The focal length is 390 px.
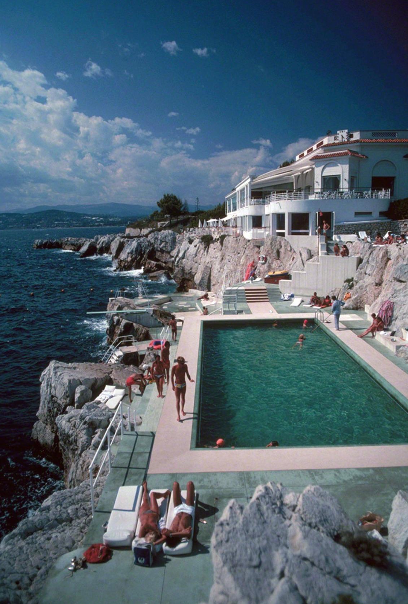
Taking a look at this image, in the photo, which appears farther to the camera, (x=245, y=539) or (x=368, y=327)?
(x=368, y=327)

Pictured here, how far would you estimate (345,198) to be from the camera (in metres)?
28.8

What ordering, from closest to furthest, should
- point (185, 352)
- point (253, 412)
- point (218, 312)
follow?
point (253, 412)
point (185, 352)
point (218, 312)

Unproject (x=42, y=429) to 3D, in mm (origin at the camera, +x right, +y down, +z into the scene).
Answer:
(-6527, 5149, 15855)

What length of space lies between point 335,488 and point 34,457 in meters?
12.7

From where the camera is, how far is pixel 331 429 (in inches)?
399

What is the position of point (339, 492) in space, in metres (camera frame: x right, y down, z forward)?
(2.45, 3.43, 7.10)

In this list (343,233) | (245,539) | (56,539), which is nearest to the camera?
(245,539)

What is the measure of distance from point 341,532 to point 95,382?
41.7 feet

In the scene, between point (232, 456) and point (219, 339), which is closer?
point (232, 456)

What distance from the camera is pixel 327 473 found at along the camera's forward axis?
7.68m

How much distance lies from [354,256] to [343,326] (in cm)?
691

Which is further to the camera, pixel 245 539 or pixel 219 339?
pixel 219 339

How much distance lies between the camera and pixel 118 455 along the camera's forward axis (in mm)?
8439

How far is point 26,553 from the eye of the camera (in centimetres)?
641

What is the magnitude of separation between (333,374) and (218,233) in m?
33.8

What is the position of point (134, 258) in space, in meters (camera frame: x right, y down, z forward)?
(-11.72, -7.32, 66.07)

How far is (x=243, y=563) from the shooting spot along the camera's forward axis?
354cm

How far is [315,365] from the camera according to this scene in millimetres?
14053

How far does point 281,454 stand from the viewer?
8.37 metres

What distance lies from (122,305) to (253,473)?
1982 cm

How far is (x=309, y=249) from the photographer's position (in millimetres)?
27309

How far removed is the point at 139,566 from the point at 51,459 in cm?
1113
